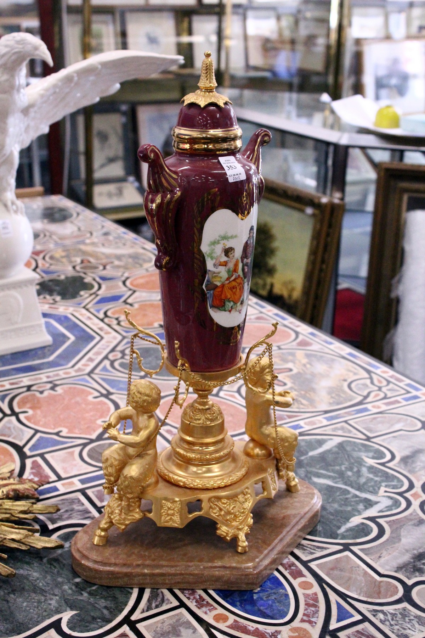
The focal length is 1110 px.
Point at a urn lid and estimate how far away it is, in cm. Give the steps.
Pixel: (207, 118)
Edges: (206, 51), (207, 152)
Span in pixels = sqrt((207 - 206)^2 + (152 - 51)^2) = 101 px
Actual span ≈ 10.3 cm
Distance from the camera = focal length * actual span / span in pixels = 1110 * 10.3 / 101 = 113.2 cm
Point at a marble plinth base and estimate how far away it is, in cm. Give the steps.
Pixel: (199, 547)
Edges: (74, 568), (317, 520)
Span in pixels = sqrt((317 - 74)^2 + (568 - 520)^2) = 248 px
Actual span ≈ 26.7 cm
Distance from the camera = focal length * actual span / span in pixels = 1110 * 26.7 / 248 = 119.5 cm
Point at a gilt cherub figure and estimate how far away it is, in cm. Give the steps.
Pixel: (130, 458)
Edges: (104, 543), (146, 380)
Span in pixels = sqrt((146 - 104)^2 + (543 - 380)^2) = 168 px
Actual span ≈ 18.2 cm
Distance from the camera = focal length * actual span / span in pixels = 1110 * 18.2 / 168 = 120.2 cm
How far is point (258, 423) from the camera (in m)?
1.256
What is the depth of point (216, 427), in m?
1.238
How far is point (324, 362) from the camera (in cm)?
173.3
